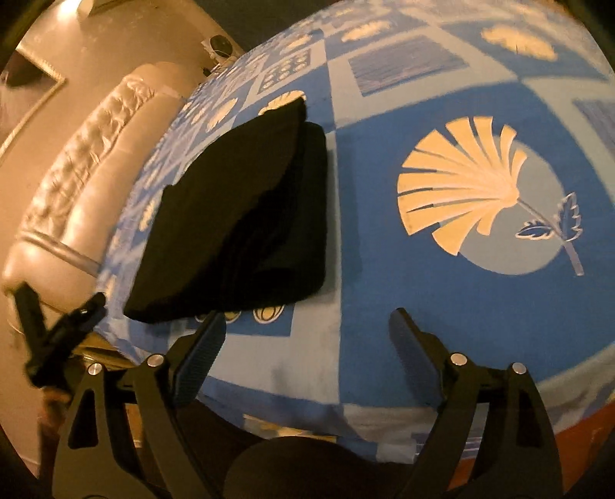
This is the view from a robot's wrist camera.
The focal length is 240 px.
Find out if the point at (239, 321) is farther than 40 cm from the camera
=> No.
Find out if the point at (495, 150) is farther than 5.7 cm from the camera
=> Yes.
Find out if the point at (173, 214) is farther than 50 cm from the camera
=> No.
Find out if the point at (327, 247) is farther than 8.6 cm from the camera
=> Yes.
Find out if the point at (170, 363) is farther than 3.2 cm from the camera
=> Yes.
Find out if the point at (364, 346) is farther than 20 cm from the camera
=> No.
